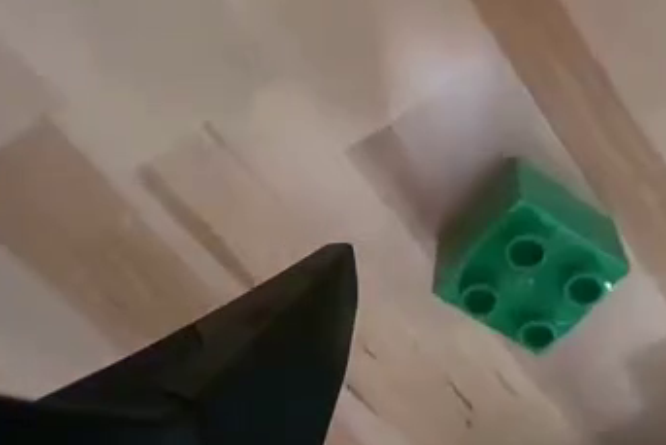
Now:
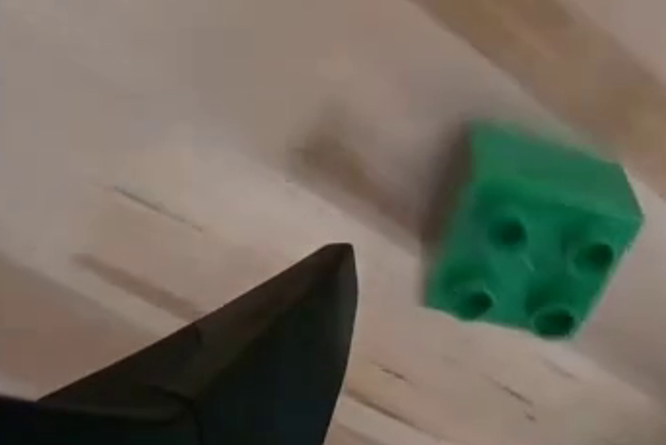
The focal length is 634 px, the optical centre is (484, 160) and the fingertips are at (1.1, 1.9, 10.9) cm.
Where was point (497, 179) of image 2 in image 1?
[527, 207]
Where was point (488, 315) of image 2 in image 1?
[486, 317]
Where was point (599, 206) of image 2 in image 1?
[597, 249]
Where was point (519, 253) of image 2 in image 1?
[526, 272]
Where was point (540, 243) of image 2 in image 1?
[545, 268]
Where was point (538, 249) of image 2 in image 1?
[542, 272]
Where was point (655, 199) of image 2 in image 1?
[632, 258]
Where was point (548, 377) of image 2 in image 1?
[494, 389]
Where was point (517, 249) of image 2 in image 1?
[526, 268]
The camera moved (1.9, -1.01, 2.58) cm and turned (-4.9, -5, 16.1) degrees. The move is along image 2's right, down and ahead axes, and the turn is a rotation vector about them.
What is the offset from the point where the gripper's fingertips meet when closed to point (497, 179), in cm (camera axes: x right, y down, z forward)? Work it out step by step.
In image 1: (527, 207)
Lens distortion: small
Without the rotation = (527, 207) rotated by (4.9, 5, -16.1) degrees = (586, 132)
Disparity in x = 586 − 497 = 89 px
Pixels from centre = 586 − 484 = 102 px
Depth = (focal length × move right − pixels from centre × move ahead) / disparity = (634 × 1.9 − 102 × 2.58) / 89 = (1204.6 − 263.16) / 89 = 941.44 / 89 = 10.6 cm
Right of the camera = (x − centre x) × depth / focal length = (497 − 484) × 10.6 / 634 = 0.2 cm
Down from the camera = (y − centre y) × depth / focal length = (179 − 160) × 10.6 / 634 = 0.3 cm
From the fingertips = (right, down, depth) − fingertips = (0.2, 0.3, 10.6) − (1.1, 1.9, 10.9) = (-0.9, -1.6, -0.3) cm
Between the fingers? maybe
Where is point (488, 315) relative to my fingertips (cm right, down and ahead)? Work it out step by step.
In image 1: (486, 317)
Lens distortion: small
Without the rotation = (486, 317) rotated by (4.9, 5, -16.1) degrees = (576, 248)
Disparity in x = 576 − 488 = 88 px
Pixels from centre = 576 − 484 = 92 px
Depth = (focal length × move right − pixels from centre × move ahead) / disparity = (634 × 1.9 − 92 × 2.58) / 88 = (1204.6 − 237.36) / 88 = 967.24 / 88 = 11.0 cm
Right of the camera = (x − centre x) × depth / focal length = (488 − 484) × 11.0 / 634 = 0.1 cm
Down from the camera = (y − centre y) × depth / focal length = (315 − 160) × 11.0 / 634 = 2.7 cm
From the fingertips = (right, down, depth) − fingertips = (0.1, 2.7, 11.0) − (1.1, 1.9, 10.9) = (-1.0, 0.8, 0.1) cm
Between the fingers? yes
